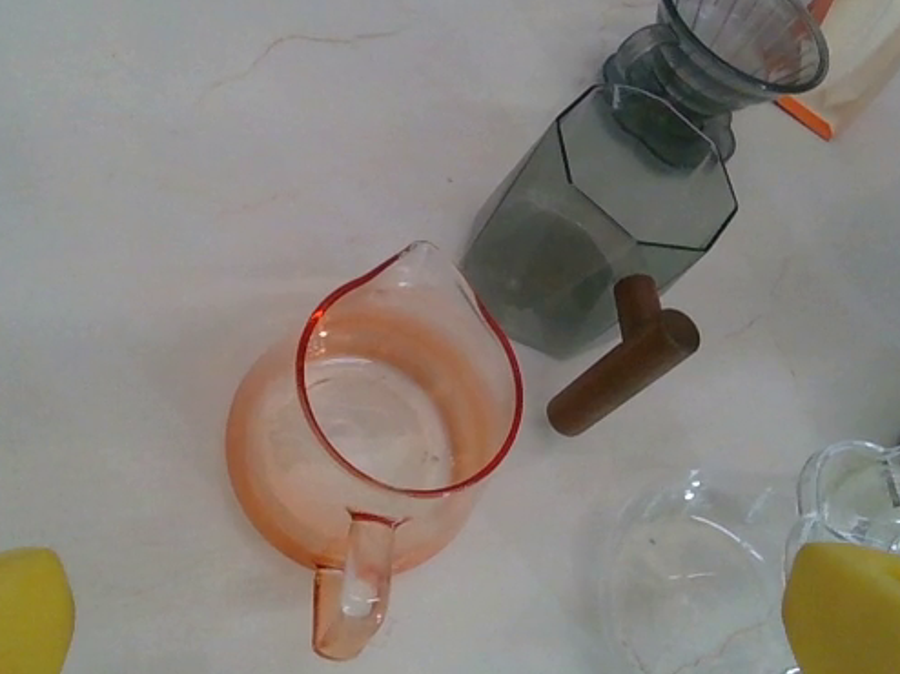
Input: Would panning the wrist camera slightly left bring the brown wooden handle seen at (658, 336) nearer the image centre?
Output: no
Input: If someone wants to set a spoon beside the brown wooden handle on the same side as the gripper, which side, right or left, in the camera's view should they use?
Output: left
